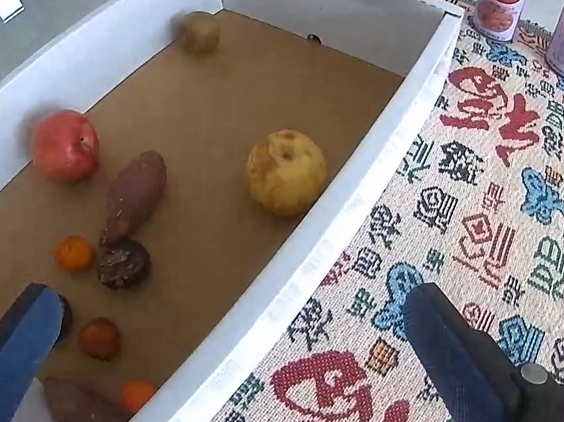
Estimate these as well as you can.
### Pretend the robot grabs the red apple and brings it to the white-walled box near (x=360, y=18). Does the gripper carry it left or right in the frame?
right

### Is the sweet potato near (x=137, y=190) wider than 1.7cm across? Return a boolean.
true

### Where is the red apple vertically in the frame compared to the white-walled box near (x=360, y=18), up or down?
down

### To get the sweet potato over to the white-walled box near (x=360, y=18), would it have to go right or left in the image?
right

### To get to the orange near (x=137, y=392) in this view, which way must the white-walled box near (x=360, y=18) slide, left or right?
left

